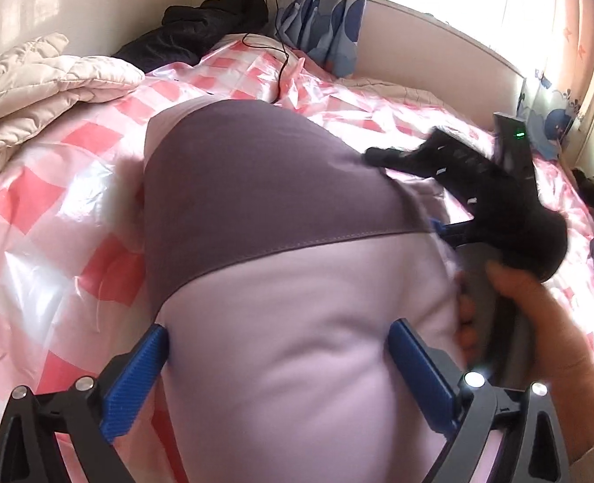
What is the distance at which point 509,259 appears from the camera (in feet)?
0.374

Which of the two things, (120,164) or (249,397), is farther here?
(120,164)

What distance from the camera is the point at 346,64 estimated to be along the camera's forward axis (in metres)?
0.828

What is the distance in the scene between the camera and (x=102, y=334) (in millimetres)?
128

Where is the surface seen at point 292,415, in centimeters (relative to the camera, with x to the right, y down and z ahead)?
(-0.1, 5.6, 7.4)

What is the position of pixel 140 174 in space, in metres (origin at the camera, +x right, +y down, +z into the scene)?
(-0.148, -0.065, 0.219)

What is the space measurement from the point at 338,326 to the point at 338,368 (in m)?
0.015

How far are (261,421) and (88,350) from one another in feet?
0.402

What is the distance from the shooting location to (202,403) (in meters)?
0.081

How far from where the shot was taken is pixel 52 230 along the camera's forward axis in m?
0.130

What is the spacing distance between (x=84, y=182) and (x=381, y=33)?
112.0 centimetres

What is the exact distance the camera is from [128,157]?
21.5 centimetres

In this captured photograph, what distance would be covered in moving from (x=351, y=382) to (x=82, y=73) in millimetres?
336

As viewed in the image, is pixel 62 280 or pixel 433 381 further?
pixel 62 280

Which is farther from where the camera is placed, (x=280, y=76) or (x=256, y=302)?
(x=280, y=76)

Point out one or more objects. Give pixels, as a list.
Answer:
- cream quilt (27, 102)
- checked bed cover (36, 229)
- jacket (259, 229)

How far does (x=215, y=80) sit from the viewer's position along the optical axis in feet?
1.745

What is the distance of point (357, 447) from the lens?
7.0cm
